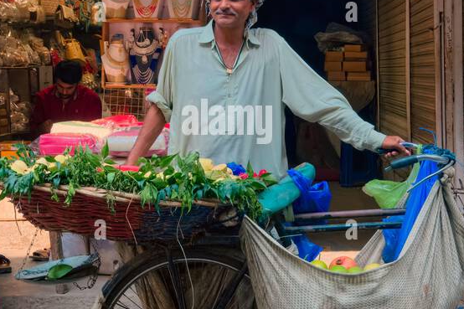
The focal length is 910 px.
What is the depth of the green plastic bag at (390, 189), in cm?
379.7
